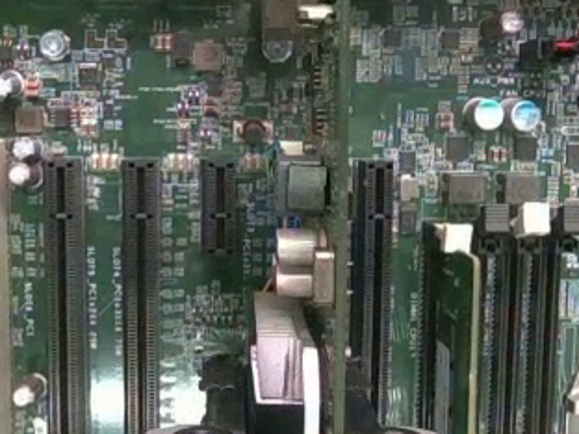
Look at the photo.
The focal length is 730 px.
Operator: Let me know the depth of the motherboard located at (151, 67). (Unit: metres)
Robot: 0.189
Operator: Distance, the point at (268, 249) to the gpu located at (286, 366)? (Unit: metres)
Robot: 0.076
Operator: What is the true 3D distance from the motherboard located at (151, 67) to the point at (38, 268)? (Unit: metres)
Robot: 0.061
Operator: What depth does the camera see the gpu located at (286, 366) at? (Unit: metres)
Robot: 0.125
Operator: Depth to the point at (563, 249), please. (Unit: metres)
Robot: 0.193
Operator: How distant is the point at (533, 370) from the point at (518, 102)? (Unit: metres)
Robot: 0.073
